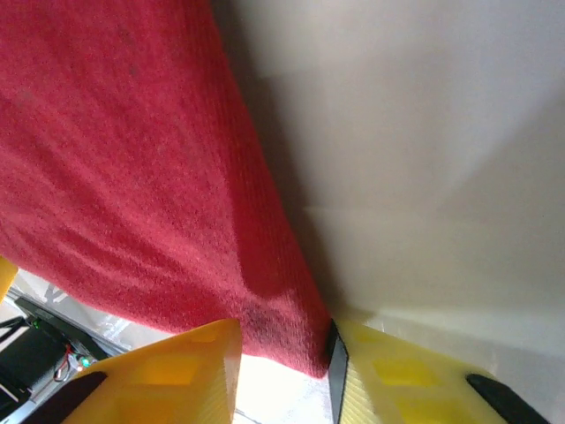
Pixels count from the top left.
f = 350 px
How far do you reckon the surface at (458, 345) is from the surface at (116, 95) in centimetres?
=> 10.5 cm.
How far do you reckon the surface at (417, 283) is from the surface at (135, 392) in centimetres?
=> 5.7 cm.
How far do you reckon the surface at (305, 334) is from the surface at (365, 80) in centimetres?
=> 7.4 cm.
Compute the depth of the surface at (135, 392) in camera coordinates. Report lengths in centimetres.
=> 5.8 cm.
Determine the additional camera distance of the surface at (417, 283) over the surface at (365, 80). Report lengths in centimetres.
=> 2.0 cm.
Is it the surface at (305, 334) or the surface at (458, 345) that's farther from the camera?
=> The surface at (305, 334).
